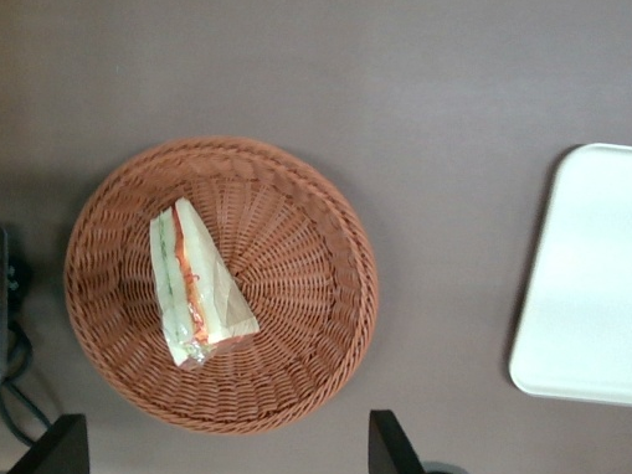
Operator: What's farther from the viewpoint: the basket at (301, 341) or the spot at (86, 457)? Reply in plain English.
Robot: Probably the basket at (301, 341).
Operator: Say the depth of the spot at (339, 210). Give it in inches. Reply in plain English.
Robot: Looks like 17.1 inches.
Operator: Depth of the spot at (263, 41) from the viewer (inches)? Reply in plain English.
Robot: About 17.6 inches.
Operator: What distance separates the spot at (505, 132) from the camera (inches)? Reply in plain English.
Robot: It's roughly 18.4 inches from the lens.
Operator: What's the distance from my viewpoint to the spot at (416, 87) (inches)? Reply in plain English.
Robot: Estimated at 18.0 inches.
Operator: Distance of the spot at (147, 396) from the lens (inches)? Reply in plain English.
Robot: 18.4 inches from the camera.
